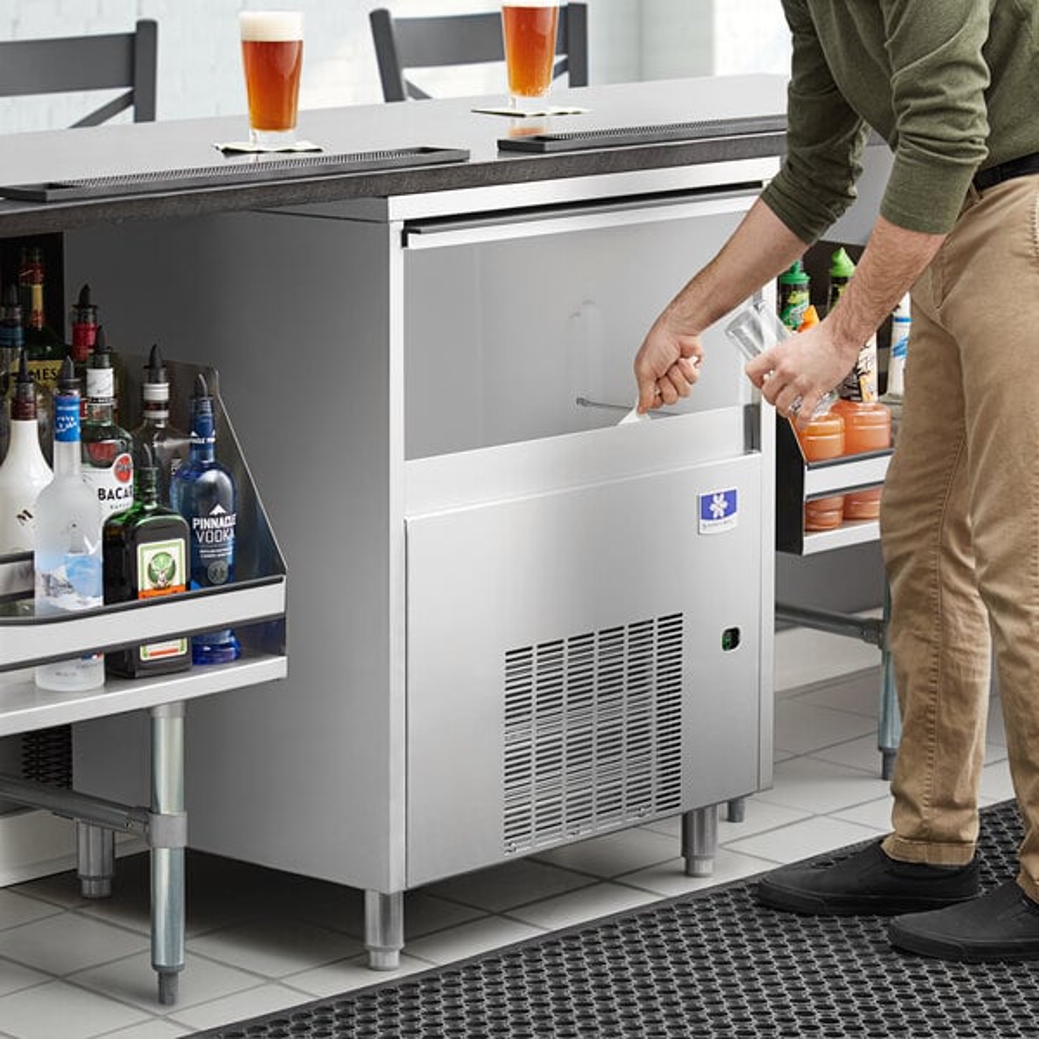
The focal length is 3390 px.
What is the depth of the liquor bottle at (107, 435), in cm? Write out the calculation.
Edge pixels: (103, 334), (102, 515)
Physical size ≈ 19.3 cm
Size in the image = √((103 − 102)² + (515 − 334)²) = 181 px
Distance = focal length × physical size / size in the image = 3390 × 19.3 / 181 = 361.5 cm
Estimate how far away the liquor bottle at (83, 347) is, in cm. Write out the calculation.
Edge pixels: (86, 283), (83, 398)
Physical size ≈ 12.6 cm
Size in the image = √((86 − 83)² + (398 − 283)²) = 115 px
Distance = focal length × physical size / size in the image = 3390 × 12.6 / 115 = 371.4 cm
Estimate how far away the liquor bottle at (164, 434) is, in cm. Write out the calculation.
Edge pixels: (154, 344), (168, 503)
Physical size ≈ 17.7 cm
Size in the image = √((168 − 154)² + (503 − 344)²) = 160 px
Distance = focal length × physical size / size in the image = 3390 × 17.7 / 160 = 375.0 cm
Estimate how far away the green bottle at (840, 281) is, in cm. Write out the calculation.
Edge pixels: (841, 246), (831, 309)
Physical size ≈ 9.2 cm
Size in the image = √((841 − 831)² + (309 − 246)²) = 64 px
Distance = focal length × physical size / size in the image = 3390 × 9.2 / 64 = 487.3 cm
